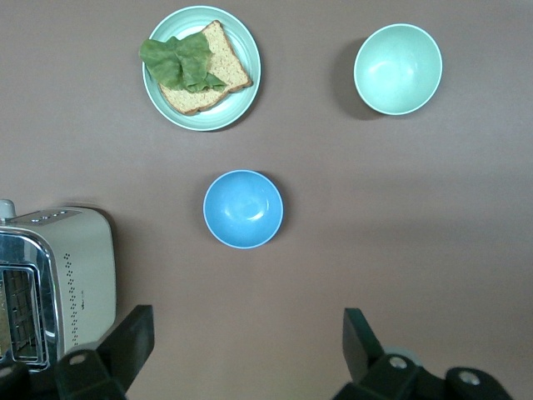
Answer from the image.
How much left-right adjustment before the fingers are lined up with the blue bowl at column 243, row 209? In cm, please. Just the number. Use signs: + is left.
+3.7
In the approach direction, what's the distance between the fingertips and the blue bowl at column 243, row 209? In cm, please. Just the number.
42.6
